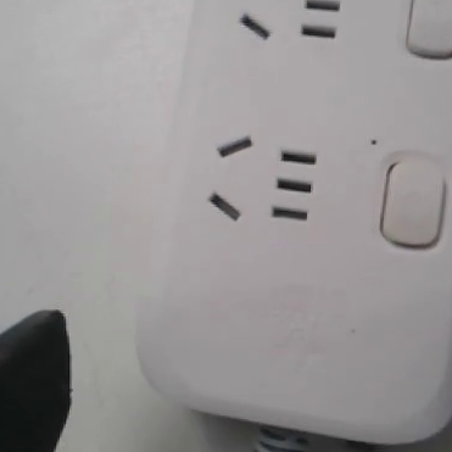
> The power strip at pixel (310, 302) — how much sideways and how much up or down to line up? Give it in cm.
0.7 cm to the right / 1.2 cm up
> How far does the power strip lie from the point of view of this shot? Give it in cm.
12.2 cm
